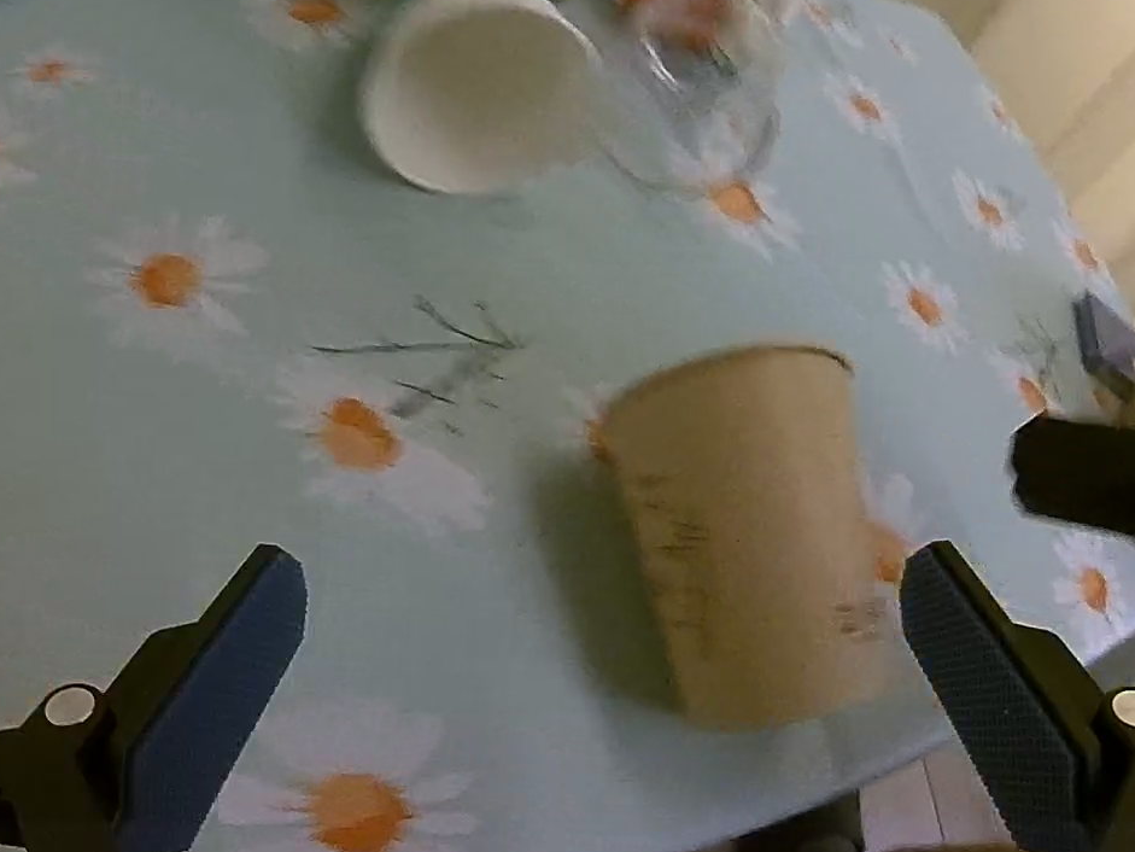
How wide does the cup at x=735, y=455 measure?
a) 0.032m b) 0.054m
b
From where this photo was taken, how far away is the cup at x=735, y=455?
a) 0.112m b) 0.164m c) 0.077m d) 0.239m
b
